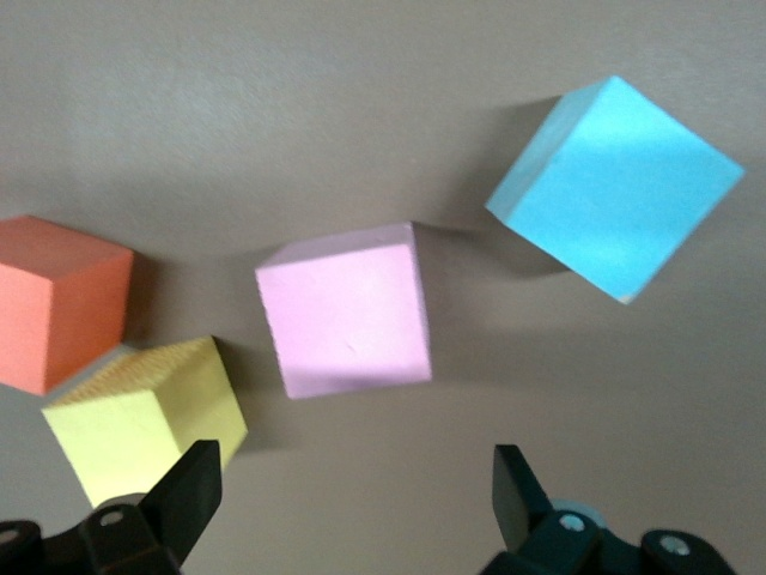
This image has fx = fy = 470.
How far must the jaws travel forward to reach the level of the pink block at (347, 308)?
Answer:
2.9 centimeters
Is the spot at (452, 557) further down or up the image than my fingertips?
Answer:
down
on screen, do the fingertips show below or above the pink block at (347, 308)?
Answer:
below
